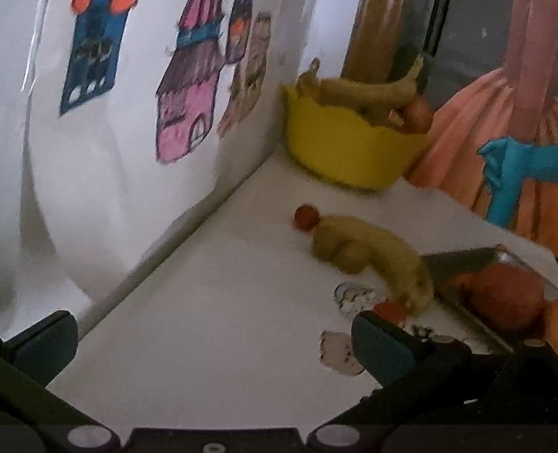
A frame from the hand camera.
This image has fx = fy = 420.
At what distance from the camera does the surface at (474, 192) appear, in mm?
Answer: 900 mm
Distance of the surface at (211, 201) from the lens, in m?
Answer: 0.377 m
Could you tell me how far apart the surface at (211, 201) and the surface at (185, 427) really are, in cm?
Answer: 23.3 cm
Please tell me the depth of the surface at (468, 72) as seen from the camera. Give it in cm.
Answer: 80.5 cm
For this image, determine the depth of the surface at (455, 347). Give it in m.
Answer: 0.096 m
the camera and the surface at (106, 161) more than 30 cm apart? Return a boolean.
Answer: false
